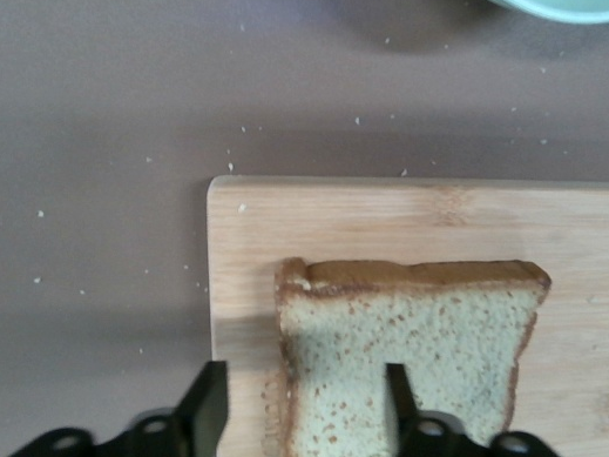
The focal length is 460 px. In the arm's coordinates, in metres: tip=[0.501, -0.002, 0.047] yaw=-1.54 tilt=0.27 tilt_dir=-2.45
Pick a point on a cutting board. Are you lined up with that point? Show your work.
Cutting board: pixel (597, 357)
Spot straight below the gripper: (308, 385)
Error right in the picture ≈ 0.154 m
Error up in the picture ≈ -0.034 m (measured parallel to the ground, though from here the point appears above the landing spot)
Picture right, in the arm's axes = (cos(yaw), sin(yaw)) = (cos(-1.54), sin(-1.54)) = (0.031, -1.000)
Picture up, in the arm's axes = (-sin(yaw), cos(yaw)) = (1.000, 0.031)
Move = error right × picture right + error up × picture up = 0.154 × (0.031, -1.000) + (-0.034) × (1.000, 0.031) = (-0.029, -0.155) m
Target = tip + move = (0.501, -0.002) + (-0.029, -0.155) = (0.472, -0.157) m
Distance to move = √((-0.029)² + (-0.155)²) = 0.158 m
Lined up (within 0.02 m)? 0.158 ≥ 0.02, so no
